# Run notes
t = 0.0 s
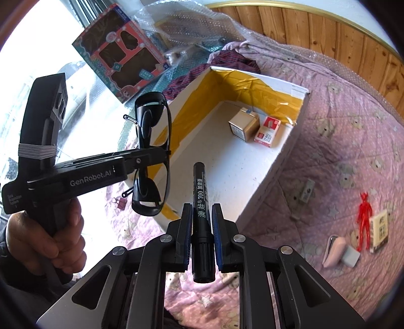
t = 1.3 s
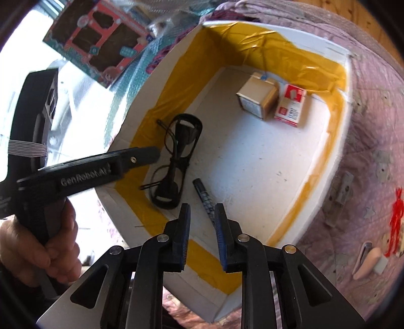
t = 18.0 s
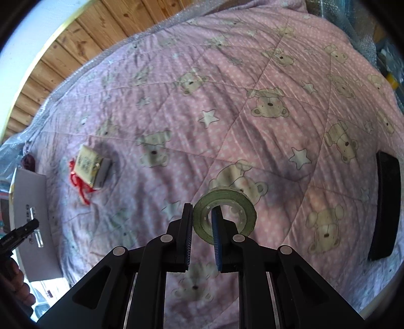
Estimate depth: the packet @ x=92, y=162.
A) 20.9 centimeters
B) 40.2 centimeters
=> A
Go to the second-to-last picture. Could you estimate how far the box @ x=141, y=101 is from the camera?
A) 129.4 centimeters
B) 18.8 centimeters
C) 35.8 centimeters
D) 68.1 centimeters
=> B
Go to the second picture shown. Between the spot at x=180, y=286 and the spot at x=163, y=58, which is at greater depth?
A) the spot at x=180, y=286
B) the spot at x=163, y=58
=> B
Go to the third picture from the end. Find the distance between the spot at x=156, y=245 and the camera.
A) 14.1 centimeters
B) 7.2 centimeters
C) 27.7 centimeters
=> B
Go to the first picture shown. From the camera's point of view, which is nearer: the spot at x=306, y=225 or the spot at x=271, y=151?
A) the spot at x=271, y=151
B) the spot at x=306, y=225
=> B
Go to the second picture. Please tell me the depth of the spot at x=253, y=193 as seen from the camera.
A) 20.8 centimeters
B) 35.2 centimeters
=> A
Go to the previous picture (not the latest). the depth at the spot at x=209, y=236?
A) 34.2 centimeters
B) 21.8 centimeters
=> B
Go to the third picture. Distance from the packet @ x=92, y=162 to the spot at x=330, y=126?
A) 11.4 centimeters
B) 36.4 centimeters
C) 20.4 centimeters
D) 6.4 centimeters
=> B
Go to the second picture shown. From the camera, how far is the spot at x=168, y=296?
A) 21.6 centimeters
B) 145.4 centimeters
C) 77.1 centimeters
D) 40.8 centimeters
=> A
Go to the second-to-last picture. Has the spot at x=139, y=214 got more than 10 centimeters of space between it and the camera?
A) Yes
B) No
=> A
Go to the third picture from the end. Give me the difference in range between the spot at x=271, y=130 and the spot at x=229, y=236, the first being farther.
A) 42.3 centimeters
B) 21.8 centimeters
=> B
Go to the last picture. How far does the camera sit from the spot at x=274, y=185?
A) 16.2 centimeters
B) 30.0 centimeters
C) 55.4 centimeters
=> A
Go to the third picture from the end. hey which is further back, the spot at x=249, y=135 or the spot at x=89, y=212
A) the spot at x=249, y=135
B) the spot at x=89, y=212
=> B
